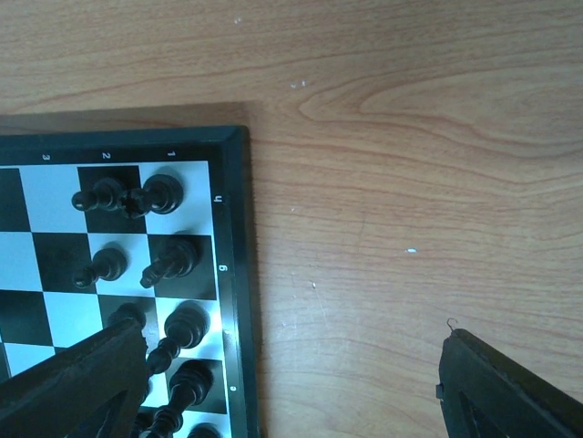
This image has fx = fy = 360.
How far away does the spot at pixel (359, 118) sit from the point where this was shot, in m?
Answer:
0.15 metres.
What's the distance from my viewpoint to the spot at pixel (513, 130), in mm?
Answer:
145 millimetres.
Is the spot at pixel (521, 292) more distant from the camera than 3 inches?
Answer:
Yes.
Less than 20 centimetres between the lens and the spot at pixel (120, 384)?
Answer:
Yes.
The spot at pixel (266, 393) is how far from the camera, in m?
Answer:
0.19 metres.
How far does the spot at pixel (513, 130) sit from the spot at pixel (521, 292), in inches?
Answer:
3 inches.
